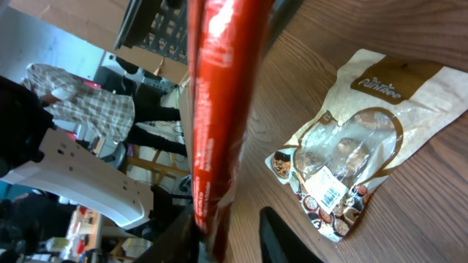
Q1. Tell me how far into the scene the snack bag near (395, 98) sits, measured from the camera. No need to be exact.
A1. ~26 cm

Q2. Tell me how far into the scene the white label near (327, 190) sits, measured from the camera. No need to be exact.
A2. ~28 cm

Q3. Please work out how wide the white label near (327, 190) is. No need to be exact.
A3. ~4 cm

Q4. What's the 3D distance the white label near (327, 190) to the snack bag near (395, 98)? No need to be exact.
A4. ~13 cm

